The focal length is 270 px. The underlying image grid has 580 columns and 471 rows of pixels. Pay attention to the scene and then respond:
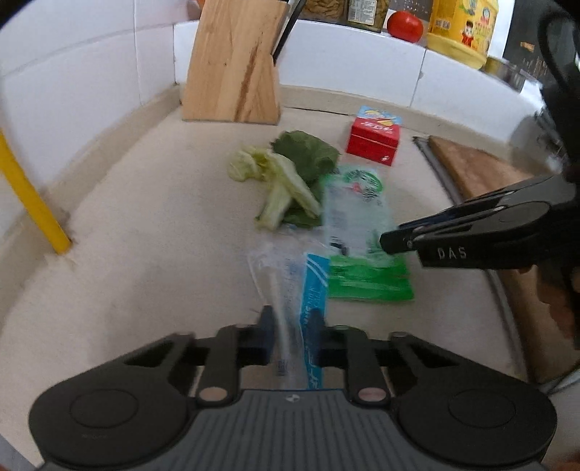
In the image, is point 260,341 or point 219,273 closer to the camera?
point 260,341

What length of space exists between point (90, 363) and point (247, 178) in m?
0.225

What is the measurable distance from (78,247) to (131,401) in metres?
0.212

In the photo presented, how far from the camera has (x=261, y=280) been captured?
190mm

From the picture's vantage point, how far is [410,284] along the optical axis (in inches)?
7.70

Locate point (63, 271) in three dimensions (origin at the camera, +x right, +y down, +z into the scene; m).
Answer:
(-0.198, 0.018, 0.171)

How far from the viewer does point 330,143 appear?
350 millimetres

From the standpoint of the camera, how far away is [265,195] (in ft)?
0.844

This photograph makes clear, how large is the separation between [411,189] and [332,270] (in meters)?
0.172

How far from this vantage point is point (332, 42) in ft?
1.161

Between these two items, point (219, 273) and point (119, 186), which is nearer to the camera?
point (219, 273)

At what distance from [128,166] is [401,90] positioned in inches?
18.18

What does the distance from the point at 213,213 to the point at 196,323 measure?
10.7 centimetres

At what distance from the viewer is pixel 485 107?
0.384m

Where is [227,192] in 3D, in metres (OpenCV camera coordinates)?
(-0.063, -0.057, 0.255)

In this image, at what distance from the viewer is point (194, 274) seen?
189 mm

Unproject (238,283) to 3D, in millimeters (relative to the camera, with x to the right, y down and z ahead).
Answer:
(-38, 23, 187)

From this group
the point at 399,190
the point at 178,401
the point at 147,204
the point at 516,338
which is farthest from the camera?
the point at 399,190

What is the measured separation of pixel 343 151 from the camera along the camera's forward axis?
336mm

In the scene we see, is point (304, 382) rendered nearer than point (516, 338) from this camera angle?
Yes

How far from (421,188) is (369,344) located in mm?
274

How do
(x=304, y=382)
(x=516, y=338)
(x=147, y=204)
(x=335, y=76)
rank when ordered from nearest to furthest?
(x=304, y=382)
(x=516, y=338)
(x=147, y=204)
(x=335, y=76)

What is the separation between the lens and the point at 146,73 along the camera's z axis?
0.312 m
